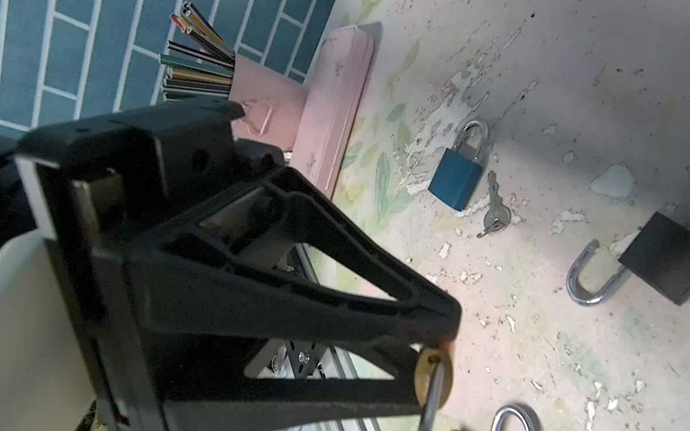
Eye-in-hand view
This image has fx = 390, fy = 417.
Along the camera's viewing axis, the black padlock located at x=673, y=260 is 16 cm out.
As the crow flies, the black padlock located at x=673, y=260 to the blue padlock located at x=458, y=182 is 14 cm.
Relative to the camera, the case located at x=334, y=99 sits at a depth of 44 cm.
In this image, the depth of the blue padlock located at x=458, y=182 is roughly 28 cm.
